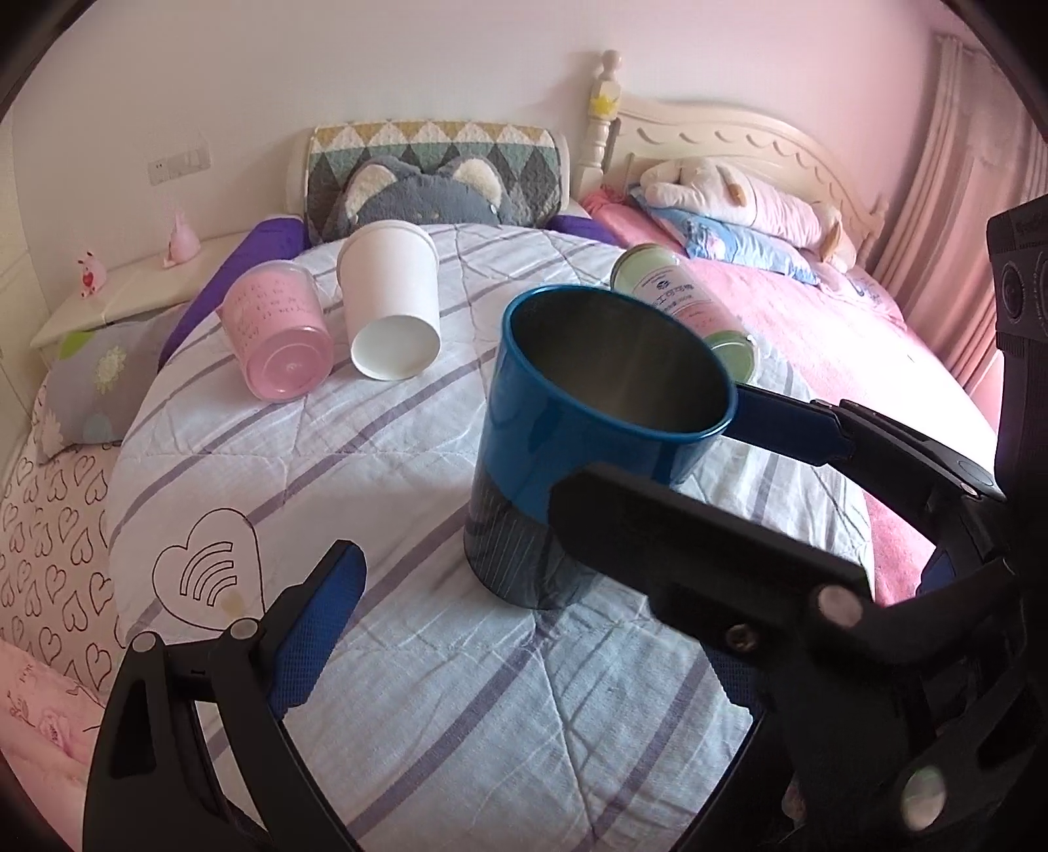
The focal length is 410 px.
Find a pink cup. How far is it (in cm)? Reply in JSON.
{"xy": [270, 314], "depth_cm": 18.1}
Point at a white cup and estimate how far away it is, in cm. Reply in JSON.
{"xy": [387, 264], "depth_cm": 22.0}
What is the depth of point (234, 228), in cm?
91.8
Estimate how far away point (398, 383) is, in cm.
22.7
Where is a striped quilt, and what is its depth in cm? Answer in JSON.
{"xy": [460, 720], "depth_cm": 11.7}
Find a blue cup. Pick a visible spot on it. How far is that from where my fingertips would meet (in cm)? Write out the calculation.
Where the fingertips would meet: at (514, 536), depth ≈ 13.1 cm
Blue cup: at (598, 377), depth ≈ 13.0 cm
Forward = object depth - fingertip depth = 13.0 - 13.1 = -0.1 cm
Right of the fingertips ≈ 2.7 cm
Down from the fingertips ≈ -5.2 cm
Total distance = sqrt(forward^2 + right^2 + down^2) = sqrt((-0.1)^2 + 2.7^2 + (-5.2)^2) = 5.9 cm
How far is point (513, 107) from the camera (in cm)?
88.0
